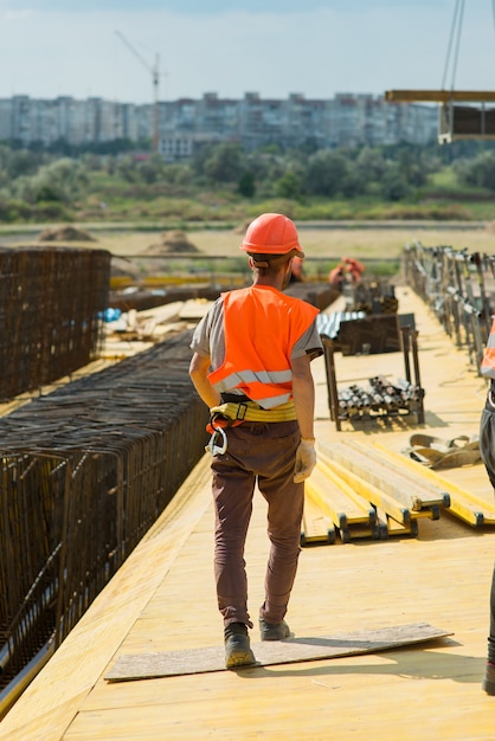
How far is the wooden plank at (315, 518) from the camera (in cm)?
1465.3
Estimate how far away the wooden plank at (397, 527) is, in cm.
1479.6
